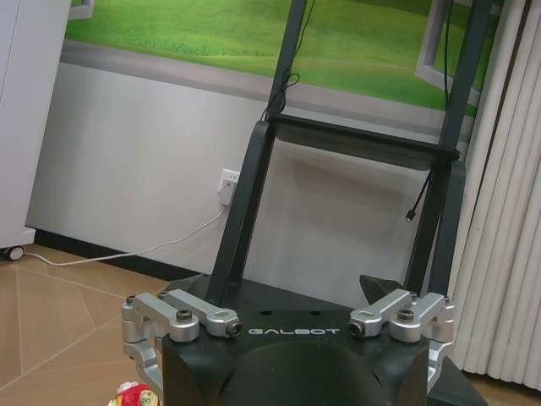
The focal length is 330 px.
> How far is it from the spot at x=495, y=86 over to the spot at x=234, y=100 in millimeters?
797 mm
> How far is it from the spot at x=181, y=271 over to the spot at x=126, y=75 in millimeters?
736 mm
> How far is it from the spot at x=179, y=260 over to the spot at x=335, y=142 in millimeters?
677 mm
